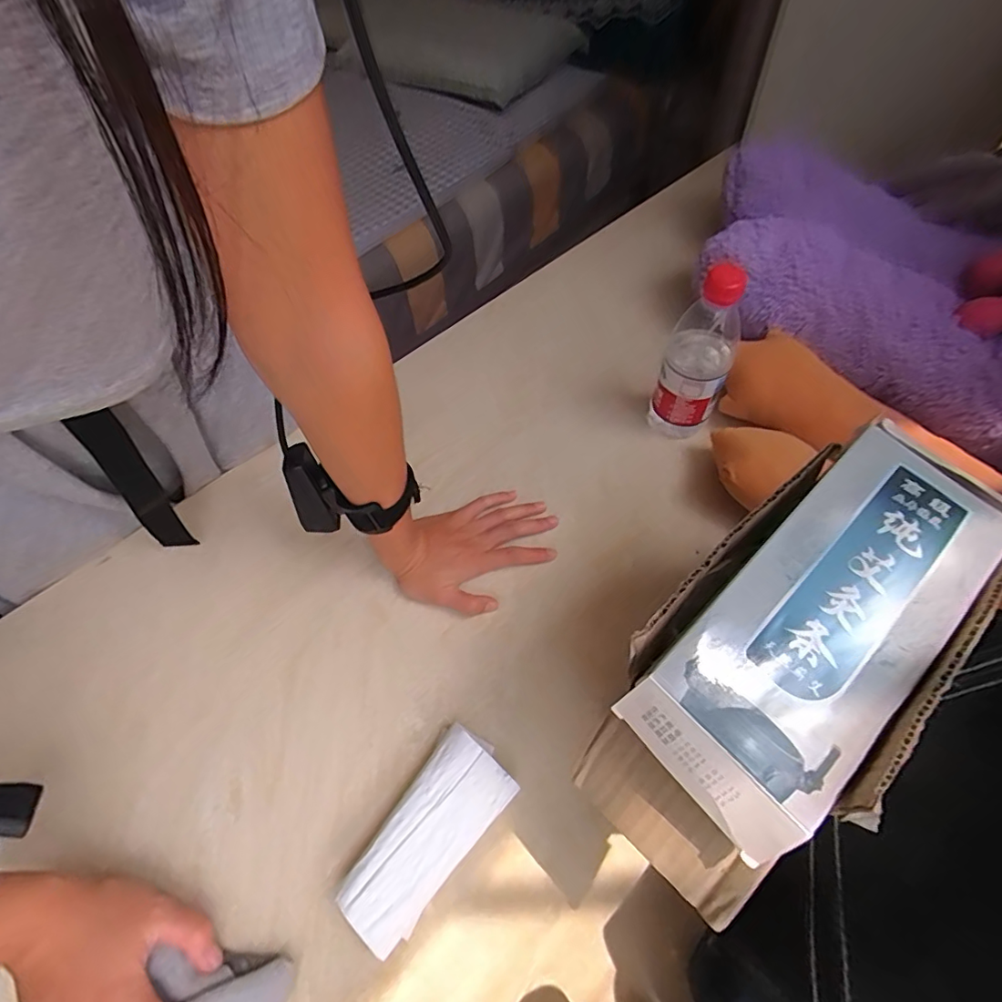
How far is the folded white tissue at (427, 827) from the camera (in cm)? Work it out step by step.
Opposite edges: (490, 750), (354, 930)
Actual span ≈ 15.6 cm
Apparent span = √((490 - 354)² + (930 - 750)²) = 226 px
Focal length ≈ 520 px
Distance from the camera = focal length × actual span / apparent span = 520 × 15.6 / 226 = 35.9 cm
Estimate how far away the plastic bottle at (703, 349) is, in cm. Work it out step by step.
Opposite edges: (737, 264), (666, 435)
Actual span ≈ 17.5 cm
Apparent span = √((737 - 666)² + (435 - 264)²) = 185 px
Distance from the camera = focal length × actual span / apparent span = 520 × 17.5 / 185 = 49.2 cm
